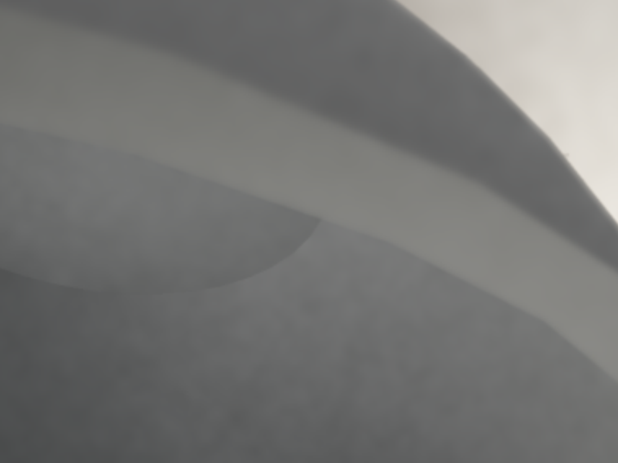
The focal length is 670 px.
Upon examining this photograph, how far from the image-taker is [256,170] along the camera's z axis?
0.01m

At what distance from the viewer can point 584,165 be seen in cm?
6.2

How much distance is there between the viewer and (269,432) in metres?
0.08

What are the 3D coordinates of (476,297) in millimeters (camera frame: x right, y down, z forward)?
(13, 5, 52)

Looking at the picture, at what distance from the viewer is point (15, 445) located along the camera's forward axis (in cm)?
7.6

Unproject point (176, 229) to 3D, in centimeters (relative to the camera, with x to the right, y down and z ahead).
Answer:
(-1.3, 0.0, 6.5)

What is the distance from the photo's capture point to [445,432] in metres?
0.06

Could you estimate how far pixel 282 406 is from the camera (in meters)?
0.07

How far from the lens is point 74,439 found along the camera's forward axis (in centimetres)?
7.8

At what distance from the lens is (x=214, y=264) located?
0.231ft
